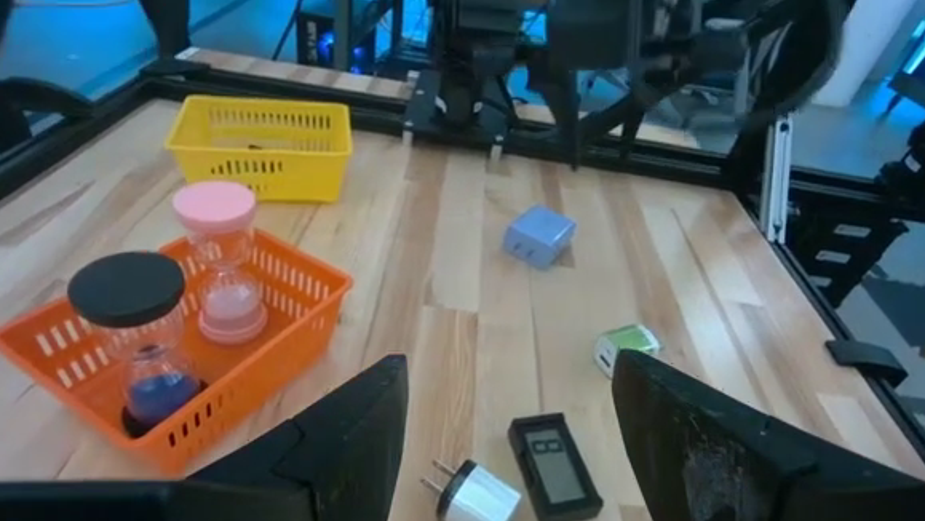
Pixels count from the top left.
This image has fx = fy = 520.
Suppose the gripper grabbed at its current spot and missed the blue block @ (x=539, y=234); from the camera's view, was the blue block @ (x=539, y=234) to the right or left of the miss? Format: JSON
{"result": "right"}
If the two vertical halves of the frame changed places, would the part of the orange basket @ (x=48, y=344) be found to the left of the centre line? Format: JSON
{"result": "no"}
